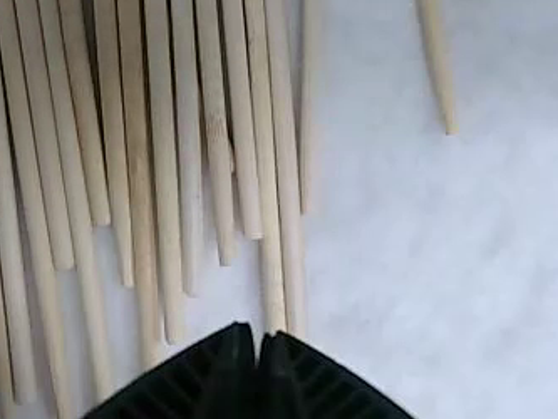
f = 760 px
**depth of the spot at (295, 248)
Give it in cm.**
about 20.4 cm

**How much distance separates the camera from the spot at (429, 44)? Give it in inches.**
about 8.3 in

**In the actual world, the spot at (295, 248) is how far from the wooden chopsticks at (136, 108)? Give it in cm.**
about 5.6 cm

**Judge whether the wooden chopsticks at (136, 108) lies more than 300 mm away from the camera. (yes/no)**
no

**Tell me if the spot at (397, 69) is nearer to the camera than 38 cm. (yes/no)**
yes

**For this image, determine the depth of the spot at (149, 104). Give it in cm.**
about 20.4 cm

